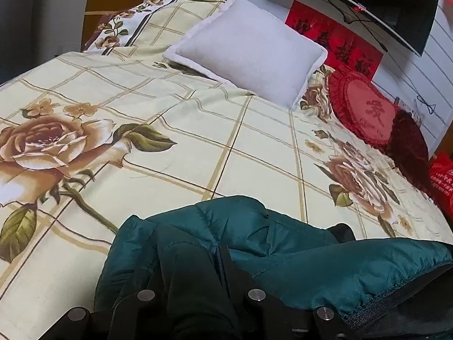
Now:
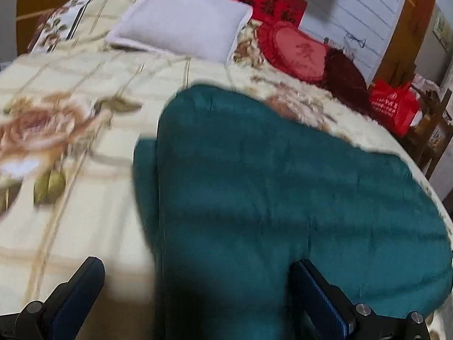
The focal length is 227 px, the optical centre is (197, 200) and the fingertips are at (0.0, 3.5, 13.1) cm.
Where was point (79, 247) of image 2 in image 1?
[21, 330]
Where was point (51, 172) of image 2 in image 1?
[27, 212]
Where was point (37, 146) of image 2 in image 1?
[30, 168]
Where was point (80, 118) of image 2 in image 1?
[92, 144]
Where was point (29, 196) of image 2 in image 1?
out of view
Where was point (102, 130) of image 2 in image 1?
[107, 169]
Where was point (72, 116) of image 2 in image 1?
[84, 139]
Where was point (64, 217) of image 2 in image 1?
[15, 282]
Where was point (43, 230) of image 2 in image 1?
out of view
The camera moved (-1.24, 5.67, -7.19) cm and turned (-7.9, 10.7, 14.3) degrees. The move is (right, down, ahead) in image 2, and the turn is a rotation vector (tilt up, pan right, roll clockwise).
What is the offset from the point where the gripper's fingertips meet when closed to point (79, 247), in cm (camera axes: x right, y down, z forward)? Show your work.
Same point in image 1: (21, 330)
Lens distortion: too large to triangulate
Depth ≈ 15.2 cm
Right of the camera ≈ -8.9 cm
Down from the camera ≈ 3.5 cm
From the fingertips = (right, down, depth) - fingertips = (-8.9, 3.5, 15.2) - (0.0, 3.5, 13.1) = (-8.9, 0.0, 2.1) cm
Is that point where the fingertips would close? no
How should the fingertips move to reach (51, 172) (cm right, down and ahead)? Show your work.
Same point in image 1: (27, 212)
Lens distortion: too large to triangulate
Depth ≈ 19.2 cm
Right of the camera ≈ -14.6 cm
Down from the camera ≈ -2.8 cm
From the fingertips = (right, down, depth) - fingertips = (-14.6, -2.8, 19.2) - (0.0, 3.5, 13.1) = (-14.6, -6.3, 6.1) cm
Is that point where the fingertips would close? no
